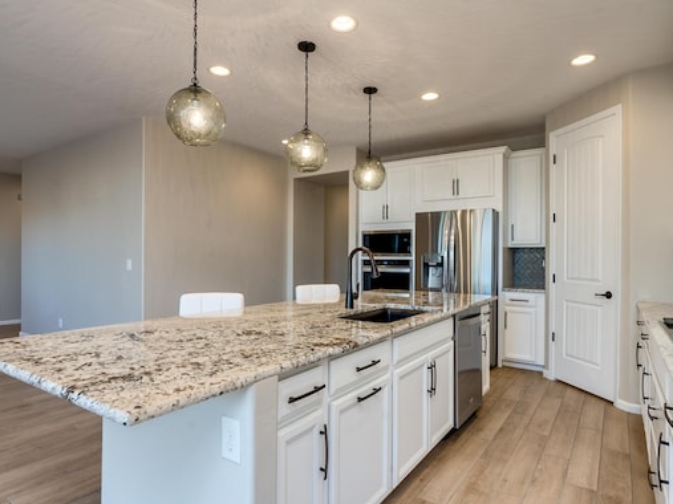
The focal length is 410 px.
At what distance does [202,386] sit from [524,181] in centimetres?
436

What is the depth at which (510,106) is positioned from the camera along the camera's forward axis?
3.89 meters

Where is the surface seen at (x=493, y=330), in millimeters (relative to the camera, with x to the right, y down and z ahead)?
(1683, 848, 4353)

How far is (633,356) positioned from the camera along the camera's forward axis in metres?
3.08

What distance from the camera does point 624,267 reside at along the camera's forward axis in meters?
3.13

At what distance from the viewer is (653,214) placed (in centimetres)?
301

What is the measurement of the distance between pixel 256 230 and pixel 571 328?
3.89 metres

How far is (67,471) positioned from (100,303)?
278cm

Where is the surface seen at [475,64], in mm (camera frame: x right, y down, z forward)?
(1041, -1402, 3037)

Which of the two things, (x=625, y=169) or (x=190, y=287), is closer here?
(x=625, y=169)

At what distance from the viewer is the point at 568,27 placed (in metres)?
2.51

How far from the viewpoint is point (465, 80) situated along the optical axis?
3.32m

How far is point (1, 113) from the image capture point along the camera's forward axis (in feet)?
13.7

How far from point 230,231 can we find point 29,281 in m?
3.14

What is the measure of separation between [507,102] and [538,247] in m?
1.65

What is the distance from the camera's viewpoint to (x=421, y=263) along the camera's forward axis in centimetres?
479

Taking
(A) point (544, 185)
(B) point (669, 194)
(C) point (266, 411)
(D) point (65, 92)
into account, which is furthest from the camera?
(A) point (544, 185)

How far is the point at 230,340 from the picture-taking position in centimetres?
157

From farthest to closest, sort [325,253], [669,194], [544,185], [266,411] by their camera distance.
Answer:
[325,253] > [544,185] > [669,194] > [266,411]

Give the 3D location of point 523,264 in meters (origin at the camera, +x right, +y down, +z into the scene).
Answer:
(2.22, 0.15, 4.81)

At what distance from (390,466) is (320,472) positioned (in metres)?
0.60

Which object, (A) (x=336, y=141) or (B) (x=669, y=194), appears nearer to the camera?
(B) (x=669, y=194)

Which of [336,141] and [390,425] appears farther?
[336,141]
